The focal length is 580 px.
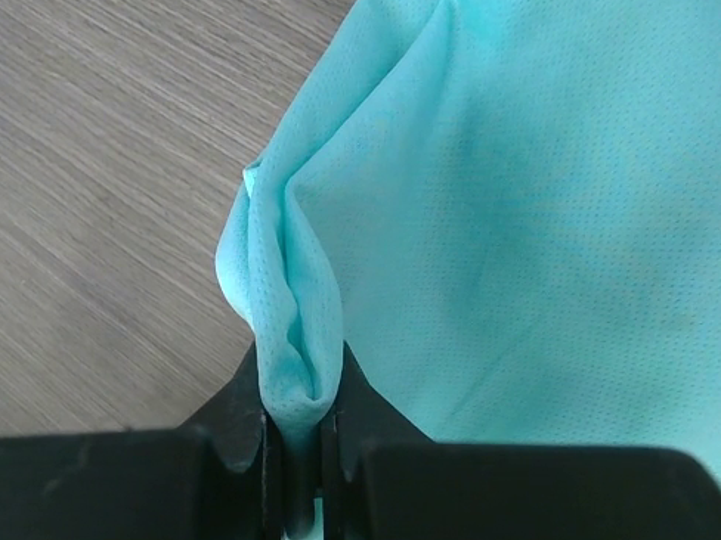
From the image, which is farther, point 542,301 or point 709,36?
point 542,301

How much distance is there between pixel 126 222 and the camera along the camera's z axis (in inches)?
9.46

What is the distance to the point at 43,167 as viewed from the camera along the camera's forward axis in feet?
0.819

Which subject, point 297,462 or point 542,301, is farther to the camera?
point 542,301

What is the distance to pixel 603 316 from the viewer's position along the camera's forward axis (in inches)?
6.62

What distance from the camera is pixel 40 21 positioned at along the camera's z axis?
232 mm

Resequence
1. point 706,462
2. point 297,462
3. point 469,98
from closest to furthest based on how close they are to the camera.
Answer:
point 706,462
point 297,462
point 469,98

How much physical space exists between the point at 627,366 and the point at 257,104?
0.147 meters

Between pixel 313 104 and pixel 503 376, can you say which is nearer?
pixel 313 104

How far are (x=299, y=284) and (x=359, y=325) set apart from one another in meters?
0.054

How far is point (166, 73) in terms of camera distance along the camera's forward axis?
0.217 meters

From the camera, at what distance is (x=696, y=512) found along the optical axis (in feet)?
0.107

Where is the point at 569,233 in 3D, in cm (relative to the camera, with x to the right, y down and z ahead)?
(5.8, -1.0, 16.6)

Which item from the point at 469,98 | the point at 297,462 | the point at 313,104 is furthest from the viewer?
the point at 469,98

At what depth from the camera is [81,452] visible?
1.29 inches

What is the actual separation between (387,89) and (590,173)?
0.195 feet

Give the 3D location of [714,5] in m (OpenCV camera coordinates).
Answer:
(0.086, -0.065, 0.147)

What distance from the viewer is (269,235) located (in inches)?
4.67

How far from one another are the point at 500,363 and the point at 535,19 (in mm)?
97

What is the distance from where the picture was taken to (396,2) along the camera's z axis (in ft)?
0.520

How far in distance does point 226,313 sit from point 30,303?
0.116m

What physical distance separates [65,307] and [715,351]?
257mm

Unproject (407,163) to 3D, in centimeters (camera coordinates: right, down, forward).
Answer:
(1.2, -2.9, 15.9)
